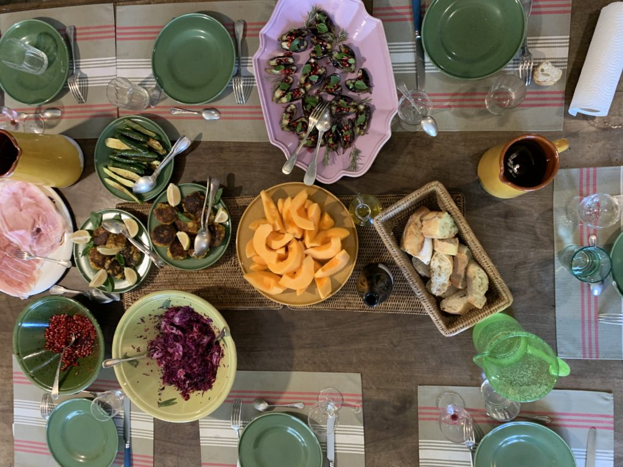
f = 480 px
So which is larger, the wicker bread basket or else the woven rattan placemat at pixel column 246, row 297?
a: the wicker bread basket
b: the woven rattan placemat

b

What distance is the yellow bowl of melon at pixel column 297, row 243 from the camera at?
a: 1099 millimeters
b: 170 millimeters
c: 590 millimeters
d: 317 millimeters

a

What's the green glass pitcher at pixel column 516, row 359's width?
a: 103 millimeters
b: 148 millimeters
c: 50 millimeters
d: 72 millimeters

b

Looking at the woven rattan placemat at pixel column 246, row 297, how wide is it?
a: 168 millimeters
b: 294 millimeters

b

